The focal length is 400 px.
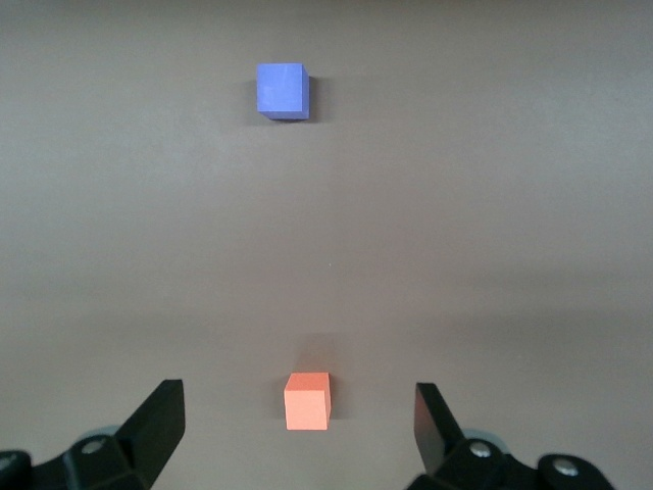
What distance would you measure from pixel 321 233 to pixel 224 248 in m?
0.15

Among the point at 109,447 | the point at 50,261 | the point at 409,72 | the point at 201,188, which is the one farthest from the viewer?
the point at 50,261

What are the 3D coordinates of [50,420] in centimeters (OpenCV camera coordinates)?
(-49.3, 30.7, 69.2)

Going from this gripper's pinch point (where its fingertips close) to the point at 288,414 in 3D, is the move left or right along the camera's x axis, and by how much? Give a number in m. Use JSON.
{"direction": "left", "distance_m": 0.050}

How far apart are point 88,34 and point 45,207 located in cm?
27.8

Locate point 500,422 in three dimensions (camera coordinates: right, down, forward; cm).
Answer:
(27.0, 27.7, 61.8)

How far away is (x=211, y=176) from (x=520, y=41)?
1.570 feet

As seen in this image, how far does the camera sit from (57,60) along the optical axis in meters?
0.60

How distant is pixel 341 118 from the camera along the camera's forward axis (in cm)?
57.2

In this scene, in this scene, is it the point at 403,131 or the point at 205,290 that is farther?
the point at 205,290

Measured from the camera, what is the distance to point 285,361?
0.64 metres

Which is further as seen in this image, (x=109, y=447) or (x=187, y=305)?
(x=187, y=305)

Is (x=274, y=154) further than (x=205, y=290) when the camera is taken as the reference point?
No

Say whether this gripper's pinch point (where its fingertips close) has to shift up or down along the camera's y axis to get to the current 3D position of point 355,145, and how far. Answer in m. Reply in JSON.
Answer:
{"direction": "up", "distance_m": 0.207}

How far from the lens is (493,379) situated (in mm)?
609

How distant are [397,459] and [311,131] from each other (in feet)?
1.77

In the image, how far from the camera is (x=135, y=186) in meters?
0.61

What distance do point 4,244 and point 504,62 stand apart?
82.6 centimetres

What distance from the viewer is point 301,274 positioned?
0.61 m

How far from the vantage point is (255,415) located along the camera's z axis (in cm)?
65.6

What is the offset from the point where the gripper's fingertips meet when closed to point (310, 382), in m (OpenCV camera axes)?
(-0.018, 0.149, 0.442)

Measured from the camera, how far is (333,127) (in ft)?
1.89

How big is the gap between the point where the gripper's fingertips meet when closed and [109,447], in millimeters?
76

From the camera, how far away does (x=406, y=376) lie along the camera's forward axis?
0.62 meters

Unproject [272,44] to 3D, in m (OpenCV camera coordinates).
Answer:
(-0.081, -0.291, 0.565)

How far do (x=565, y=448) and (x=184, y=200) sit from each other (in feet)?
2.34

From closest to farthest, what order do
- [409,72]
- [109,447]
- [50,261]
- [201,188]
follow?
[109,447] < [409,72] < [201,188] < [50,261]
